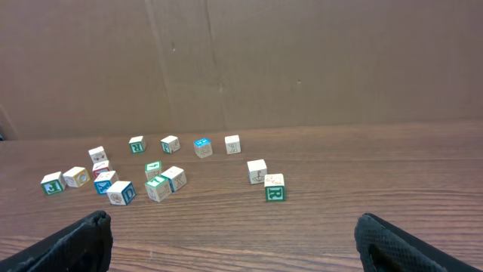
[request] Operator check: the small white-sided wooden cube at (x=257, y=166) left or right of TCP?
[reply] right
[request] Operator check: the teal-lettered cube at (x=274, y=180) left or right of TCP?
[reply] right
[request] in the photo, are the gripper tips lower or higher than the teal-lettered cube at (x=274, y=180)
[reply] lower
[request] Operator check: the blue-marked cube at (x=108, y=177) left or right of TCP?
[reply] left
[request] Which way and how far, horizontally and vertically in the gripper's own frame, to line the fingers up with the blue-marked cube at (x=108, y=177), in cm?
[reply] 24.6 centimetres left; 19.0 centimetres down
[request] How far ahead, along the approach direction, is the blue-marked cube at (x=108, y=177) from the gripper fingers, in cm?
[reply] ~30.6 centimetres
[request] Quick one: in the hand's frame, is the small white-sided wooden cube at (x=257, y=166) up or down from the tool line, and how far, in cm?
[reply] 15.2 centimetres down
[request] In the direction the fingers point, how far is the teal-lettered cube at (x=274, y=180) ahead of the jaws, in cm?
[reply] ~24.3 centimetres
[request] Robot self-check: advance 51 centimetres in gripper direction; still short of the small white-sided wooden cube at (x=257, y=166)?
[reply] no
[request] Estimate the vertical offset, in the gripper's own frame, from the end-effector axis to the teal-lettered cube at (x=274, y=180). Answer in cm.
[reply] 14.9 centimetres down
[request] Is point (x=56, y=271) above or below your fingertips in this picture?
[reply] below
